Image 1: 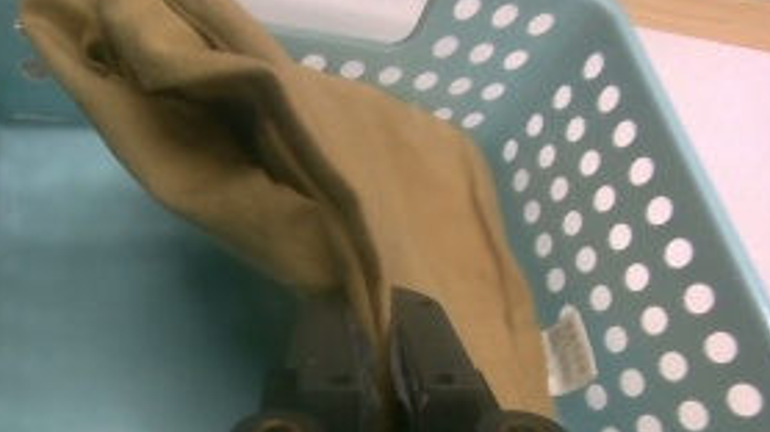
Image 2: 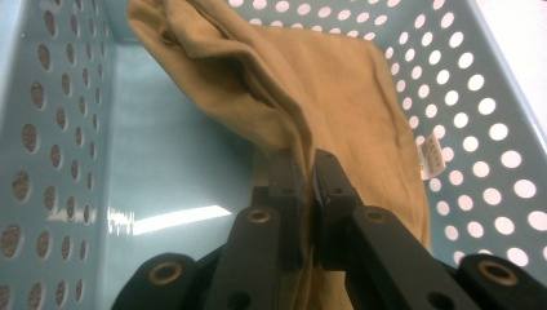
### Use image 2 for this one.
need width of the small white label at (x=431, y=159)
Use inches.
Approx. 0.6 inches.

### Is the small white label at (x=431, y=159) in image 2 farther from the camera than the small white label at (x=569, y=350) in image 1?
No.

